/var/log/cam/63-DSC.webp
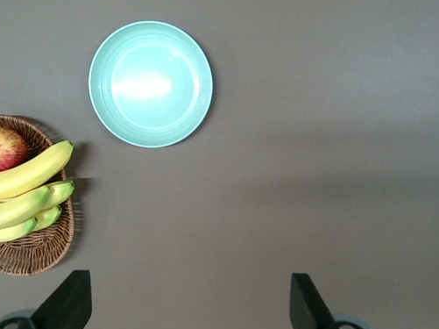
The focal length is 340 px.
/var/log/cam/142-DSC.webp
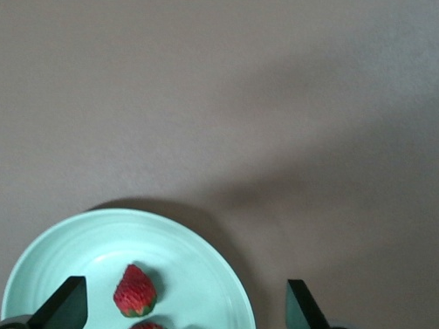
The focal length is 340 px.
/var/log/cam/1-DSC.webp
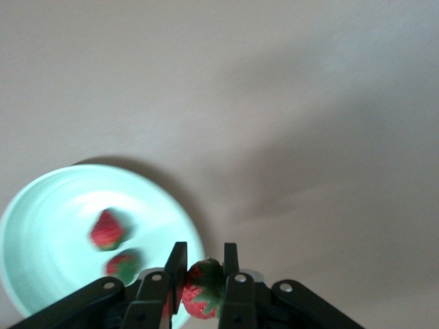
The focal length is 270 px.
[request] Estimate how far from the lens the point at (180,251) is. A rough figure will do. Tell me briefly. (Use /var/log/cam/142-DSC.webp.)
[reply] Roughly 258 mm.
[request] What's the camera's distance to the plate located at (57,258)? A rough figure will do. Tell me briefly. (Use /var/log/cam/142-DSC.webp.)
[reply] About 263 mm.
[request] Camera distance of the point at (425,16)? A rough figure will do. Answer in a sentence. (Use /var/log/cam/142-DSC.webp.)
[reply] It's about 242 mm away.
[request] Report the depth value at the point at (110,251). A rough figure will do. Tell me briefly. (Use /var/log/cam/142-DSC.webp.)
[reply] Approximately 265 mm.
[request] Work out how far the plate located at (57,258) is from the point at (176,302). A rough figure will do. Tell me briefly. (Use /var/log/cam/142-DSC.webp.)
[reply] Close to 102 mm.
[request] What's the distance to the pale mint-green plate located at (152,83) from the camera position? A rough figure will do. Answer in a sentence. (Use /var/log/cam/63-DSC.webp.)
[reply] I'd say 557 mm.
